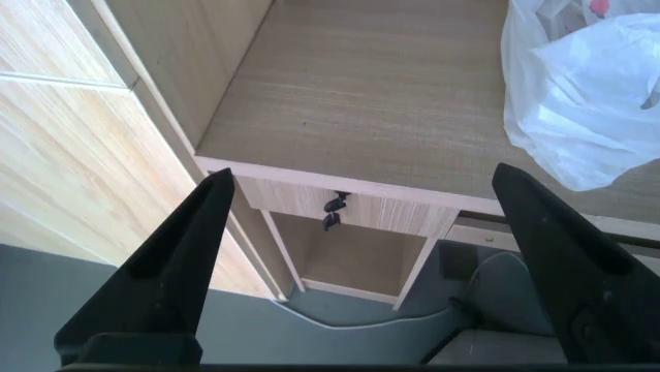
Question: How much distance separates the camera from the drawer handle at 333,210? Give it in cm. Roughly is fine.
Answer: 39 cm, roughly.

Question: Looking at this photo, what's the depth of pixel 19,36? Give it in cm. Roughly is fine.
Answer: Looks like 24 cm.

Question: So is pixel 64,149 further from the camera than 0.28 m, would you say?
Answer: yes

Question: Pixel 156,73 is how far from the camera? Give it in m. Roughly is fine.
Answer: It's 0.28 m away.

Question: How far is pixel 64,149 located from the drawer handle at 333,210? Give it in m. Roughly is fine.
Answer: That's roughly 0.31 m.

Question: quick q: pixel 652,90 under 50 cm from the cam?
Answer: yes

